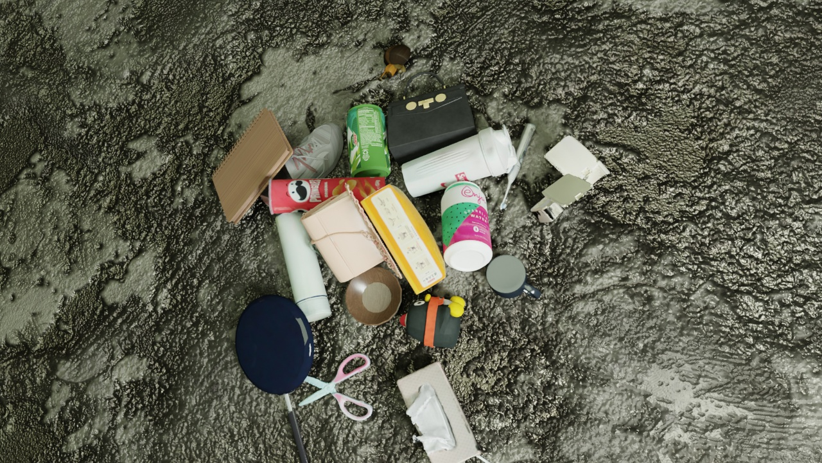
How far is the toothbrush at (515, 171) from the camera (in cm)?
117.6
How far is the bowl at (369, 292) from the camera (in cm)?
117.8
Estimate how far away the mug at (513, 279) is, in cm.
109.7
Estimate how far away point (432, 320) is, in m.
1.060
